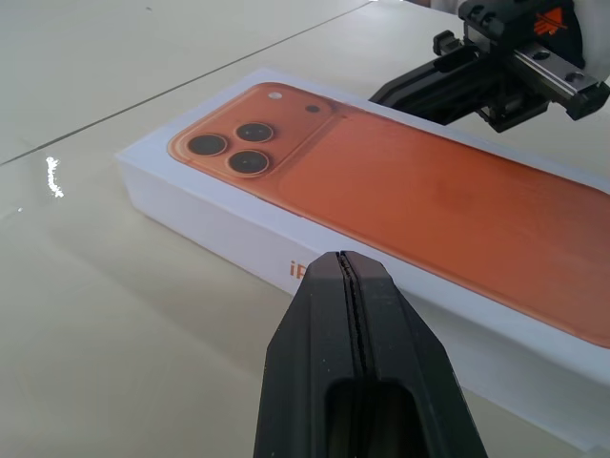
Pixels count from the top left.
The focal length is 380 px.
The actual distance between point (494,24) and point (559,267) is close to 4.4 in.
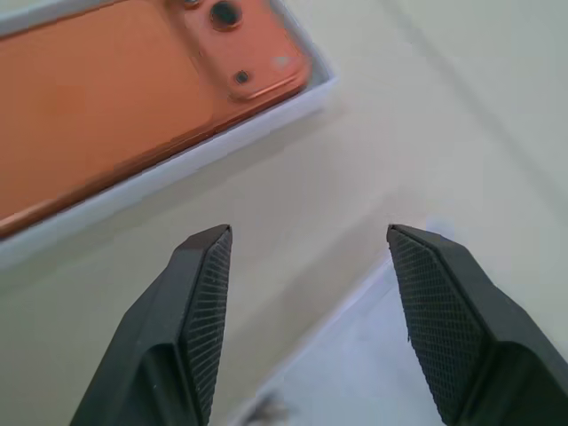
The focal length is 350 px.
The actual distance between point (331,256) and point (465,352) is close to 3.8 in.
